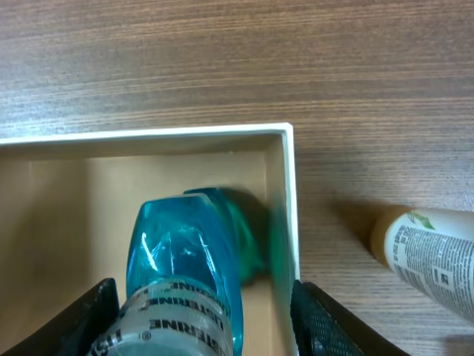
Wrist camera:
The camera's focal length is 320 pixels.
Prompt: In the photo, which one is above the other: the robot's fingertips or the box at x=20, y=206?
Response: The box at x=20, y=206.

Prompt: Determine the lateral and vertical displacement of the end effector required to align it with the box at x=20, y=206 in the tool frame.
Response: Left 14.2 cm, down 4.5 cm.

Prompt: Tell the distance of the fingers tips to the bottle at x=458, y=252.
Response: Approximately 11.7 cm.

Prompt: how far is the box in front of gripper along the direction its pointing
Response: Approximately 13.1 cm.

